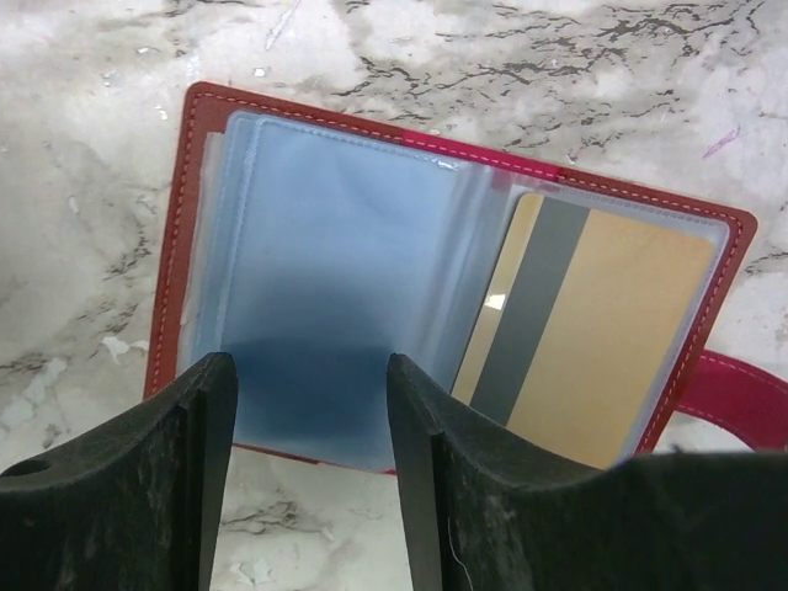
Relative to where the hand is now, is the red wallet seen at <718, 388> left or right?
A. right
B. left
A
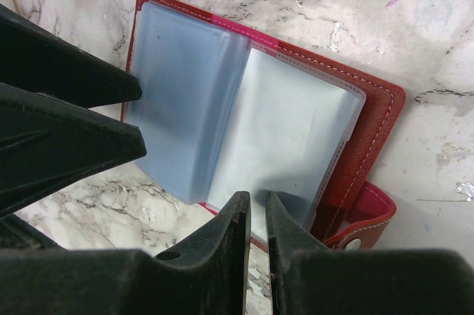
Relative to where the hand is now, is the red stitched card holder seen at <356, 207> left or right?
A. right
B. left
A
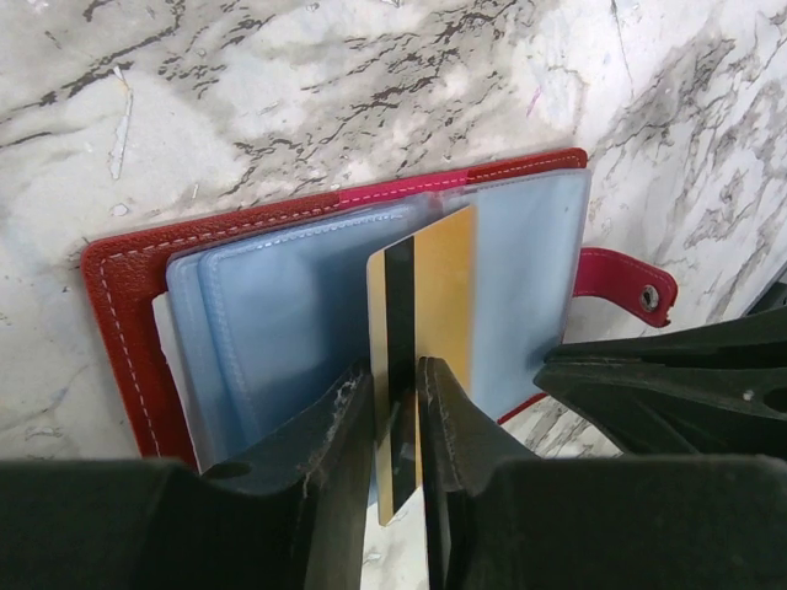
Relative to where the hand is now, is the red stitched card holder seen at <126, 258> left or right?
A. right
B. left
B
